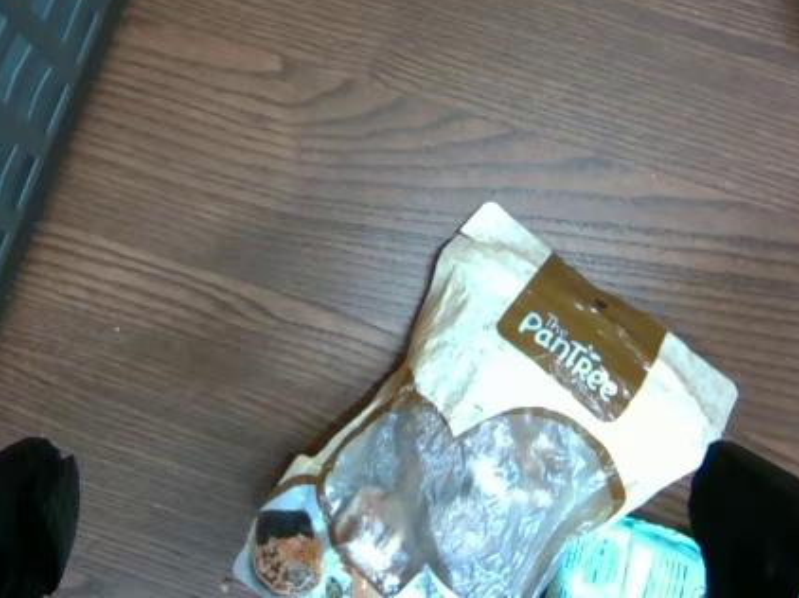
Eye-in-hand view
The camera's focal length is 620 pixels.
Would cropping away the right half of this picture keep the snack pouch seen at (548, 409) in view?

no

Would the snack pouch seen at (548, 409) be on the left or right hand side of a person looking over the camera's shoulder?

right

